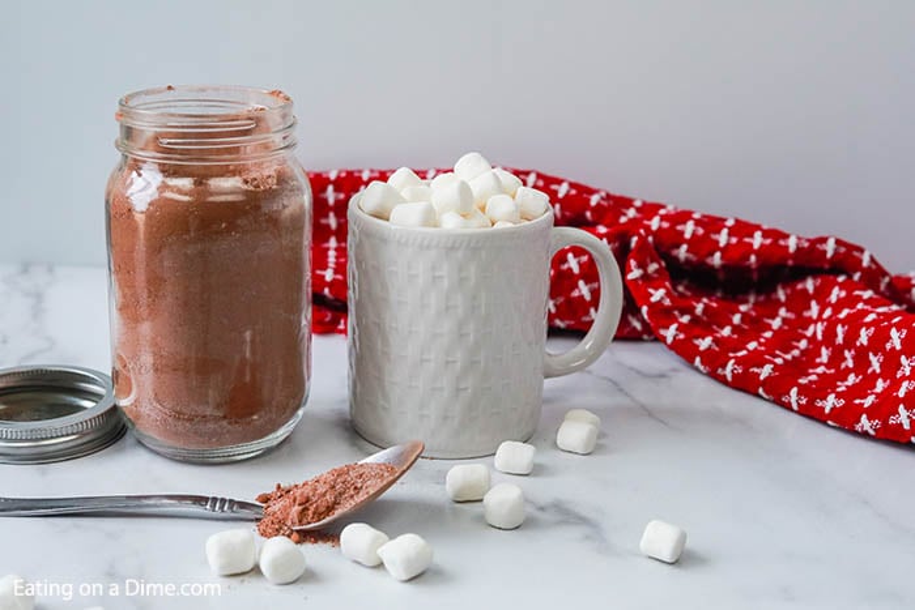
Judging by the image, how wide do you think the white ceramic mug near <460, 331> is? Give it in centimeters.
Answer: 12.9
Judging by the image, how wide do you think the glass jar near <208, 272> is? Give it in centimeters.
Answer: 8.5
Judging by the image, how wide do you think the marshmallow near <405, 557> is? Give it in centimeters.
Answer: 1.8
